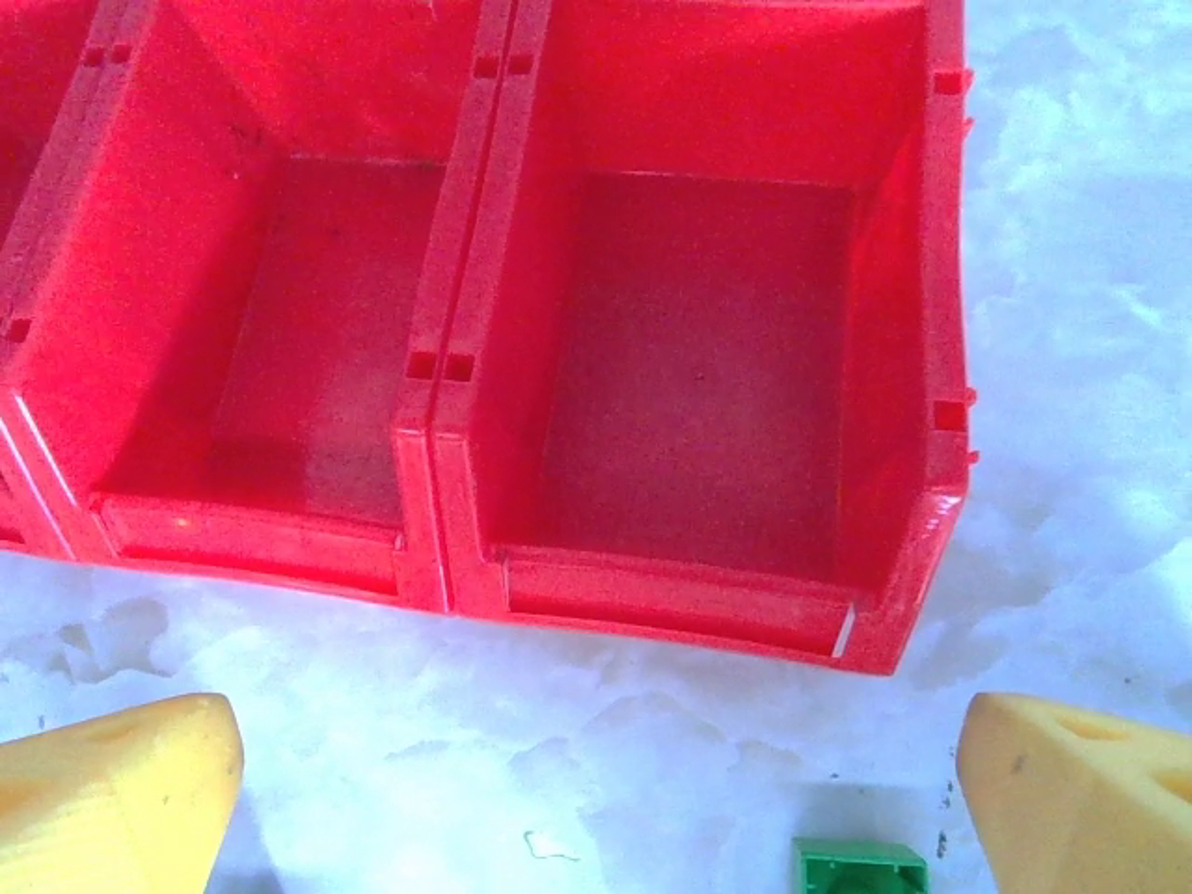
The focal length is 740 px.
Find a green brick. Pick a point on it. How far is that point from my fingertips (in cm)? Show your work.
Where the fingertips would meet: at (601, 731), depth ~ 9.3 cm
Green brick: at (857, 865), depth ~ 19.1 cm
Forward = object depth - fingertip depth = 19.1 - 9.3 = 9.8 cm
Right of the fingertips ~ 6.8 cm
Down from the fingertips ~ 7.3 cm
Total distance = sqrt(forward**2 + right**2 + down**2) = sqrt(9.8**2 + 6.8**2 + 7.3**2) = 14.0 cm
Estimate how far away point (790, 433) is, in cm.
24.0
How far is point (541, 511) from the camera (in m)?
0.24
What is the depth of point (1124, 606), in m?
0.22
